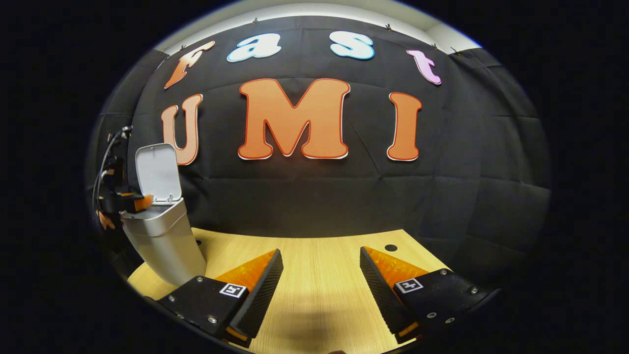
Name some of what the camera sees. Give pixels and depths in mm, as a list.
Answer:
- wooden desktop (320, 260): 552 mm

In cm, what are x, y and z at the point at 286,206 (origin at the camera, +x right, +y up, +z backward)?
(-12.1, -11.7, -63.2)

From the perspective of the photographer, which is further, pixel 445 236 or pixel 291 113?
pixel 445 236

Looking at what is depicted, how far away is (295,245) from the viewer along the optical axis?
650 mm

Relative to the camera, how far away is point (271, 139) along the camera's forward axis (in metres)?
0.54

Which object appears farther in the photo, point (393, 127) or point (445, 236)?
point (445, 236)

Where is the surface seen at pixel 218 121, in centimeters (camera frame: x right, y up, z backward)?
(-37.8, 26.4, -49.4)

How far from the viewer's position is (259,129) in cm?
51.5

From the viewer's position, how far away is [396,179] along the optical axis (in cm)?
66.3

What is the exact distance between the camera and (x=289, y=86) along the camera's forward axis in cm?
48.9

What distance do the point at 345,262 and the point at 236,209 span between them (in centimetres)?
51.7

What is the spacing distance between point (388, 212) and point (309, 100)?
0.67 meters

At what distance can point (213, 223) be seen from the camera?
2.082 ft

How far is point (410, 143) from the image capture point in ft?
2.03

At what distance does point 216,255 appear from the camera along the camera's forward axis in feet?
1.65

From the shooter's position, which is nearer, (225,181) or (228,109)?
(228,109)

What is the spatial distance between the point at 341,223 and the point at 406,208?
0.36m

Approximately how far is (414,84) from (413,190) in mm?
625
